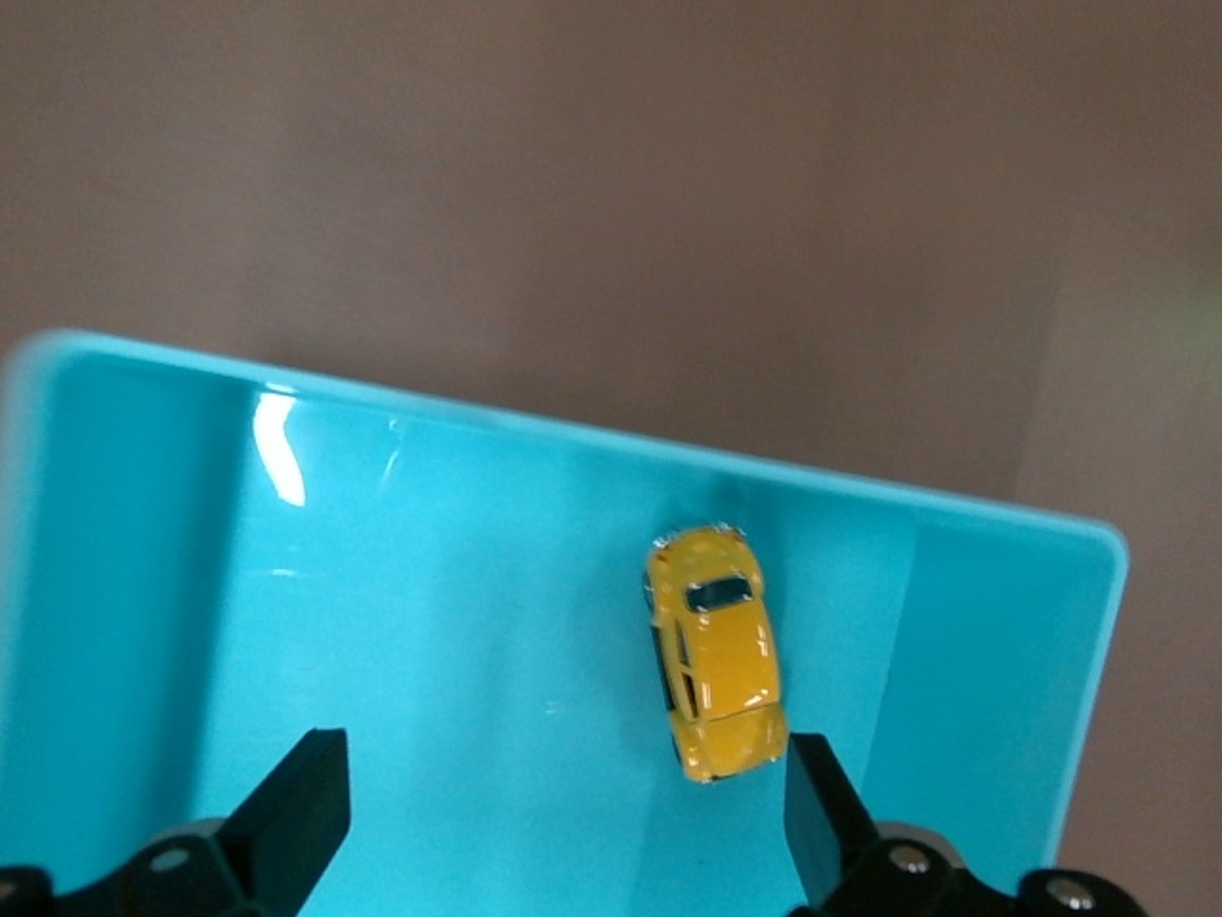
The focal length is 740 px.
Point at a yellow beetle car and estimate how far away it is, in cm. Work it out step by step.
Position in the image: (715, 644)
Opposite edges: (692, 529), (740, 773)
Span in the image = sqrt((740 - 692)**2 + (773 - 529)**2) = 249 px
Actual span ~ 9.1 cm
Distance = focal length * actual span / span in the image = 740 * 9.1 / 249 = 27.0 cm
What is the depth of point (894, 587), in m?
0.33
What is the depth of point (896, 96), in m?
0.31
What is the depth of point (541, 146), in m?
0.28
